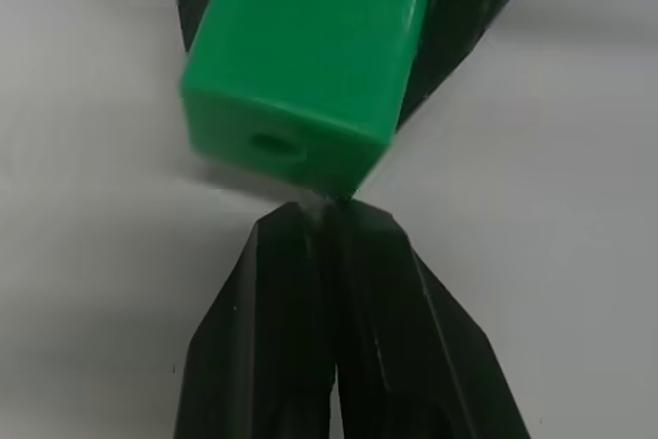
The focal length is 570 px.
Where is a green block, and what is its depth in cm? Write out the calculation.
Position in the image: (303, 52)
Opposite edges: (199, 26), (404, 84)
Apparent size = √((404 - 199)² + (84 - 26)²) = 213 px
True size ≈ 2.8 cm
Distance = focal length × true size / apparent size = 570 × 2.8 / 213 = 7.5 cm
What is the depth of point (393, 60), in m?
0.074
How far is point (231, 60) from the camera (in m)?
0.074
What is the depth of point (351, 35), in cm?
7.6
